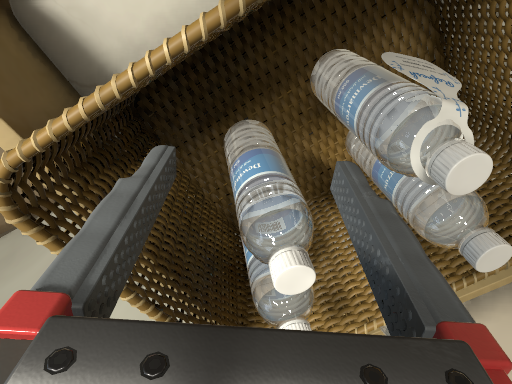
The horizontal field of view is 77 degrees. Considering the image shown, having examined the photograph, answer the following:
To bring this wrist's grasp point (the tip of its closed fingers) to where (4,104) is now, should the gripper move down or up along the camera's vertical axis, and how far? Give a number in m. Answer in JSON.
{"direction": "up", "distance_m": 0.055}

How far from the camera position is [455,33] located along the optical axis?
14.32 inches

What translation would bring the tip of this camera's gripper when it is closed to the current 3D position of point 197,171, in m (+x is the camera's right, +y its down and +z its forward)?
(-0.079, -0.015, 0.270)

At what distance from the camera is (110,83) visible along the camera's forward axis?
174mm

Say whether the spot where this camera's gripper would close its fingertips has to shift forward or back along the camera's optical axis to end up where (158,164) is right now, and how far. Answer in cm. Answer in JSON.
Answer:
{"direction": "back", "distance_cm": 2.6}

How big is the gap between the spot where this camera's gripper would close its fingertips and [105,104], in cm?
9.1

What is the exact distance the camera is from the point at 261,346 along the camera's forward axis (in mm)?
58

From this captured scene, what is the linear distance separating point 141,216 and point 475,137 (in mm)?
456

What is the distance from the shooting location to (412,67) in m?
0.252

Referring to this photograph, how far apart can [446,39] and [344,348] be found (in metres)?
0.431

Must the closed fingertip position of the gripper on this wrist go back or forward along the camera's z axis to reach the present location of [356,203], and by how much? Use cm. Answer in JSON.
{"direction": "back", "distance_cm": 3.5}

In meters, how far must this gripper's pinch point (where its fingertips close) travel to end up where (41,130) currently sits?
0.123

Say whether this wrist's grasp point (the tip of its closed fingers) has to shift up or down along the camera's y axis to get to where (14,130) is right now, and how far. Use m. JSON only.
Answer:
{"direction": "up", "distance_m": 0.035}

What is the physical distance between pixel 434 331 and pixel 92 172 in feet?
0.922

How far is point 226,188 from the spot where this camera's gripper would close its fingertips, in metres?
0.298

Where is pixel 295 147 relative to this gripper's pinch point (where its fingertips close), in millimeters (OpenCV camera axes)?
(54, -49, 276)

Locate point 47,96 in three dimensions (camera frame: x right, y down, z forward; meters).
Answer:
(-0.198, -0.091, 0.308)

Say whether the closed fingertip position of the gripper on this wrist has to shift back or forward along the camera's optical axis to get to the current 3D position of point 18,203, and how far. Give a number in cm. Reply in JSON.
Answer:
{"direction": "forward", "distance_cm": 4.3}

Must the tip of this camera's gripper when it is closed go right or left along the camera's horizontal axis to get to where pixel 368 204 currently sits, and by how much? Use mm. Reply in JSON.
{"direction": "right", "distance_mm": 45}

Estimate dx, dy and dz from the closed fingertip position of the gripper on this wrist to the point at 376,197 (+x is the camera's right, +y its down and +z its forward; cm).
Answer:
(4.9, 1.5, -3.5)
